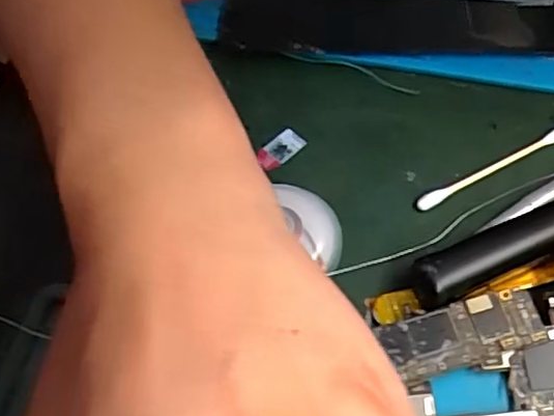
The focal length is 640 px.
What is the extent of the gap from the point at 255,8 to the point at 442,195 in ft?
0.386

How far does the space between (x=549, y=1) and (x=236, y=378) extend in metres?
0.217

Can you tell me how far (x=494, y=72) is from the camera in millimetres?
254

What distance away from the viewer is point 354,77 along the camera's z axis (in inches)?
10.22

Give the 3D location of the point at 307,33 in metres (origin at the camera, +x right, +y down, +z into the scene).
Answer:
(0.013, -0.072, 0.262)

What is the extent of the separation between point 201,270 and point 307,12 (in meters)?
0.153

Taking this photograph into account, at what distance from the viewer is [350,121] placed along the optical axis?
247 millimetres

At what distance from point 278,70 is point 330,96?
0.082ft

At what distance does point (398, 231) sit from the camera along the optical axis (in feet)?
0.735

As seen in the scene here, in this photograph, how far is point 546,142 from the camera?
0.236m

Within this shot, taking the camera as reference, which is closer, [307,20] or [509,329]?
[509,329]

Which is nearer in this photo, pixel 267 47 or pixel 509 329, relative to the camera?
pixel 509 329

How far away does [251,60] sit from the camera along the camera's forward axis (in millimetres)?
261

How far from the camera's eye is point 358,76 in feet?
0.852

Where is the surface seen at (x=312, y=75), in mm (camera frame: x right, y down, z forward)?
(15, -55, 260)

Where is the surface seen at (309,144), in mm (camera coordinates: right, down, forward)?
(13, -24, 243)

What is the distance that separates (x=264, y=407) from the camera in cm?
13.9

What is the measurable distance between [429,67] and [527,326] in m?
0.115

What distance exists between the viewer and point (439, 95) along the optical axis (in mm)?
252
